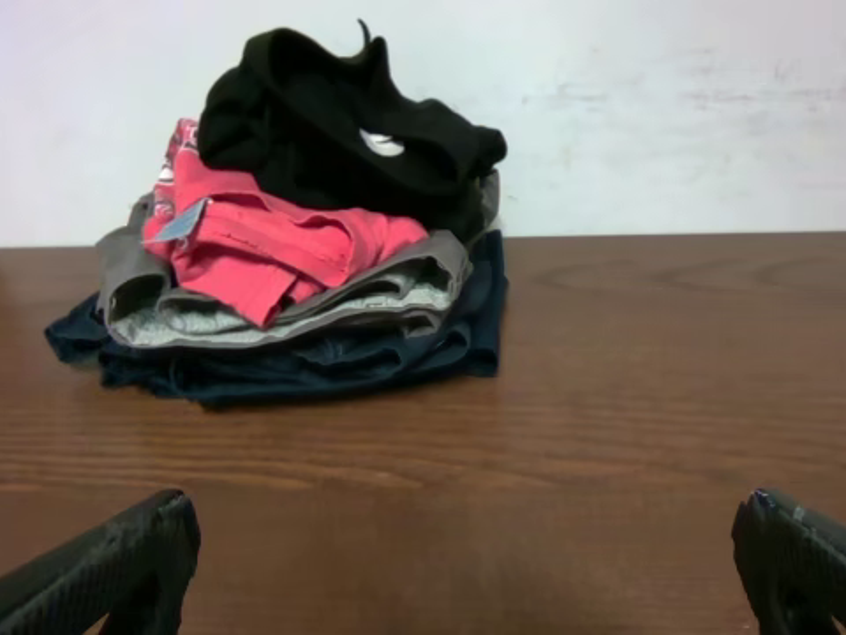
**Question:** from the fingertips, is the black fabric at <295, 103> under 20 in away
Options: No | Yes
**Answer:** Yes

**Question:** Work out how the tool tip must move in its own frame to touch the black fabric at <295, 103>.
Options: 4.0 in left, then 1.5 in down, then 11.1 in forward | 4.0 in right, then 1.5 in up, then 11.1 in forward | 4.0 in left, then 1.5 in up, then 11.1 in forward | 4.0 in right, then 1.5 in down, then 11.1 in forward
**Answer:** 4.0 in left, then 1.5 in up, then 11.1 in forward

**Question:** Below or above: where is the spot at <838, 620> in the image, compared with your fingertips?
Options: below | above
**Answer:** below

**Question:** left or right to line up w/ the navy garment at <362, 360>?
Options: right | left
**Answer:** left

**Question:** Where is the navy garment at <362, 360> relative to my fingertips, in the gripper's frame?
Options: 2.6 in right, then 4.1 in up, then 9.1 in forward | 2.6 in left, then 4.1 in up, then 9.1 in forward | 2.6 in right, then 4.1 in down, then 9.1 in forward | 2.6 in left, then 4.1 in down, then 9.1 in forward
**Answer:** 2.6 in left, then 4.1 in down, then 9.1 in forward

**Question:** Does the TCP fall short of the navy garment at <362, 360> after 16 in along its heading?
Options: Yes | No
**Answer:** No

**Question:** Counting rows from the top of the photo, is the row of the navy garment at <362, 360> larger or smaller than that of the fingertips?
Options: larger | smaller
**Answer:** smaller

